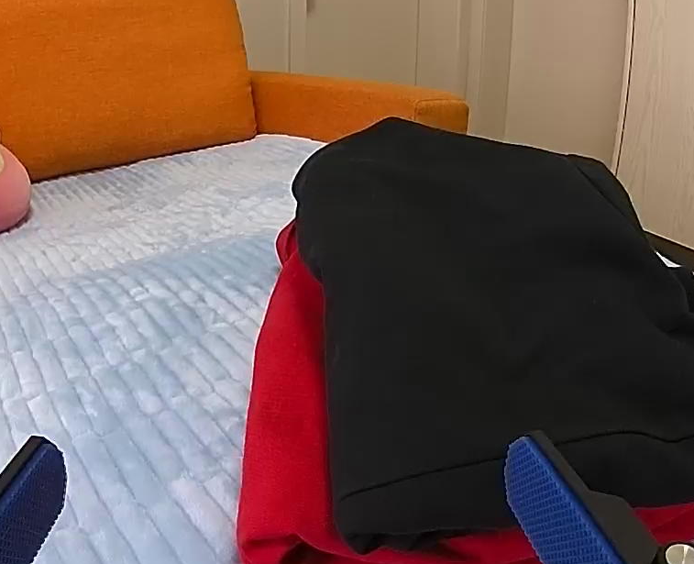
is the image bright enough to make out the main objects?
Yes, the scene is lit well enough to see the main objects clearly.

Give the depth of the folded red garment at (290, 450) relative to the camera. Report lengths in millimetres. Return JSON.
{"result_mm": 248}

Of point (227, 212) and point (499, 77), which one is farther from the camera? Return JSON.
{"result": "point (499, 77)"}

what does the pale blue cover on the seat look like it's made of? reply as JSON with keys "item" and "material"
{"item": "pale blue cover", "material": "plush fabric"}

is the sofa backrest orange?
Yes, the sofa backrest is orange.

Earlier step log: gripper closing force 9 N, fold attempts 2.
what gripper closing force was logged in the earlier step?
The logged gripper closing force was 9 N.

does the camera sit more than 200 millimetres from the folded black garment at (514, 313)
Return JSON.
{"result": true}

